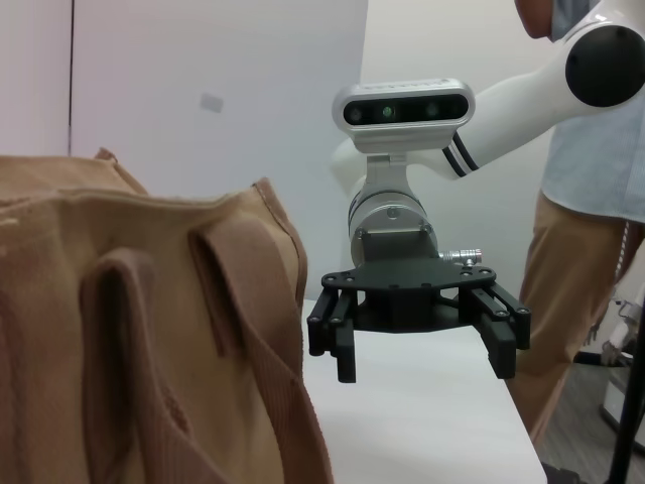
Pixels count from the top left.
further back: the spot at pixel (247, 44) or the spot at pixel (497, 453)	The spot at pixel (247, 44)
camera depth of the spot at pixel (482, 210)	1.95 m
the spot at pixel (480, 231) distance from lens	1.96 m
the spot at pixel (246, 144) z distance from camera	0.89 m
the spot at pixel (433, 14) ↔ the spot at pixel (246, 144) distance	1.16 m
camera depth of the spot at pixel (433, 14)	1.81 m
the spot at pixel (394, 22) observed depth	1.82 m
